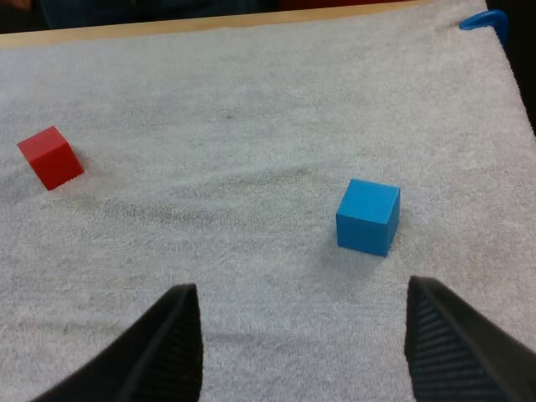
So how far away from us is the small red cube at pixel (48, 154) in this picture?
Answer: 0.491 meters
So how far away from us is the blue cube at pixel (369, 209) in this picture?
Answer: 0.384 meters
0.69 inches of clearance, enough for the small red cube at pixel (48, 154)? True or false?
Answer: false
